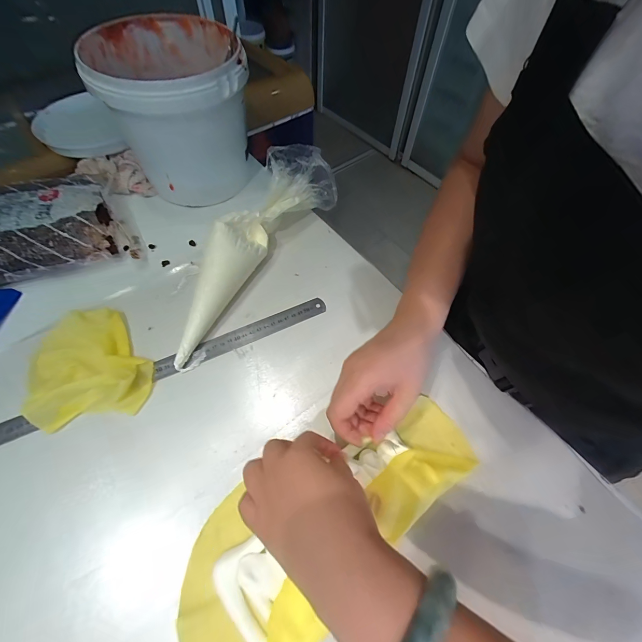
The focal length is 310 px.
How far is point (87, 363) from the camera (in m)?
0.361
